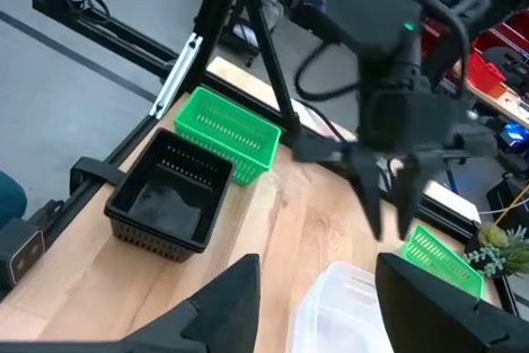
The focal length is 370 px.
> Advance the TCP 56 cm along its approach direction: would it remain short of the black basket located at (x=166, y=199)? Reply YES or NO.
NO
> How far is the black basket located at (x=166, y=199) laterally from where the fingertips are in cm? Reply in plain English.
Lining my fingers up with the black basket located at (x=166, y=199) takes a sideways move of 16 cm left.
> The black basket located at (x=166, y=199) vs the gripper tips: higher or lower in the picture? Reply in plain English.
The black basket located at (x=166, y=199) is higher in the picture.
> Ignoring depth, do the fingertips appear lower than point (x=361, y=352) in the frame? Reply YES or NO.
NO.
